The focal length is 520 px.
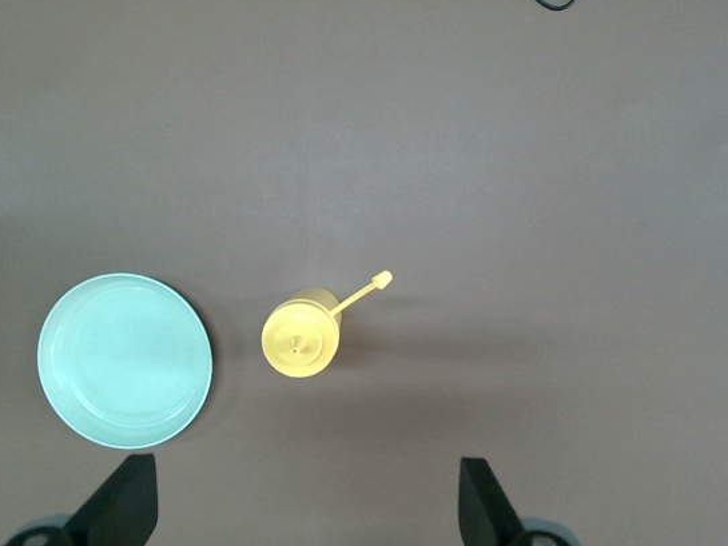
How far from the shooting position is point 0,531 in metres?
0.600

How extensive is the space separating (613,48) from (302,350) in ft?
1.521

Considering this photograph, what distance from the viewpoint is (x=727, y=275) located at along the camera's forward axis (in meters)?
0.575

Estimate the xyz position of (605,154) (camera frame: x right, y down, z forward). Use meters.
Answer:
(0.262, -0.129, 0.569)

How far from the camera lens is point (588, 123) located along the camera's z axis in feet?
1.861

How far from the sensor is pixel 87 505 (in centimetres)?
11.7

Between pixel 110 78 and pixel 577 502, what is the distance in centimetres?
71.5

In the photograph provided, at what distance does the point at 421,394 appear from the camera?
23.00 inches

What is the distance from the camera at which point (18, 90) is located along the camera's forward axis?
572 mm

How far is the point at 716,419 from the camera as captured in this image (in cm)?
58.3

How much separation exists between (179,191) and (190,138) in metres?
0.061

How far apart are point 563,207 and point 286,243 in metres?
0.306

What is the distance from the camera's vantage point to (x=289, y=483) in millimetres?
593

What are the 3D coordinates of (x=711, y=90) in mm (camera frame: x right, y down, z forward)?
(371, -196, 564)

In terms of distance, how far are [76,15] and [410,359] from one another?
537mm

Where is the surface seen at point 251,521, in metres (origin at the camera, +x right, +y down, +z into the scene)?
(-0.132, 0.292, 0.596)

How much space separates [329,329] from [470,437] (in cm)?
26.7

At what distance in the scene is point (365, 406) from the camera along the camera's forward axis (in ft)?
1.923
